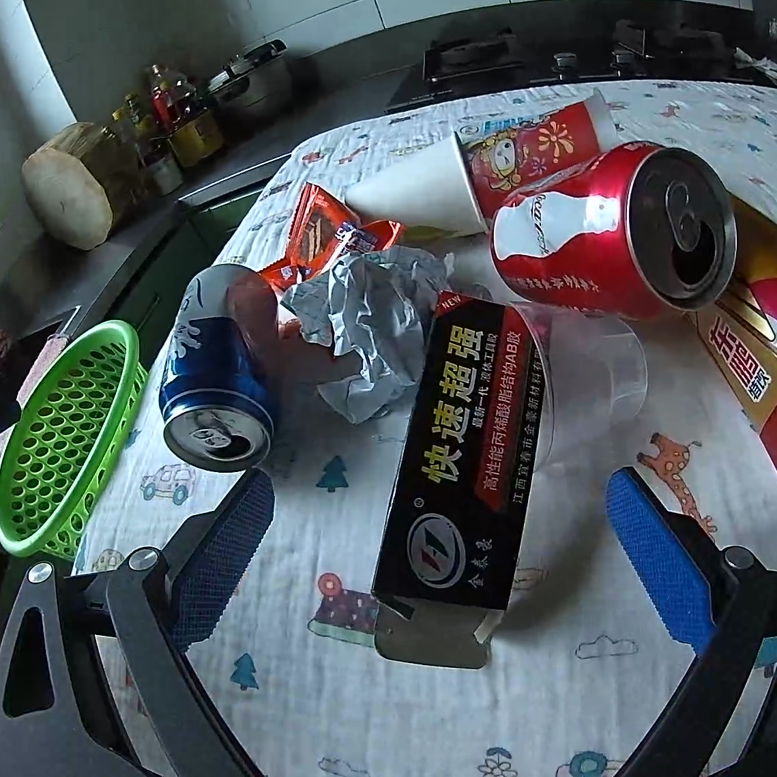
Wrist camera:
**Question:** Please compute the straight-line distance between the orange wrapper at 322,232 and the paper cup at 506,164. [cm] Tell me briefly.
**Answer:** About 11.8 cm.

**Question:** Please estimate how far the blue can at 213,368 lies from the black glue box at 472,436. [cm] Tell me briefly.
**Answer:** 12.0 cm

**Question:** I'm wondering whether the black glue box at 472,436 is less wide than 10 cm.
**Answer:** Yes.

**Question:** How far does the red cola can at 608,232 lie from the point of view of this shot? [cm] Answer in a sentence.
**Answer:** I'd estimate 11.5 cm.

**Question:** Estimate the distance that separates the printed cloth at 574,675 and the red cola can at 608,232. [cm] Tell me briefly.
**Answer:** About 14.9 cm apart.

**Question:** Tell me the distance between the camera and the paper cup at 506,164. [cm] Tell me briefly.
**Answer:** Approximately 22.1 cm.

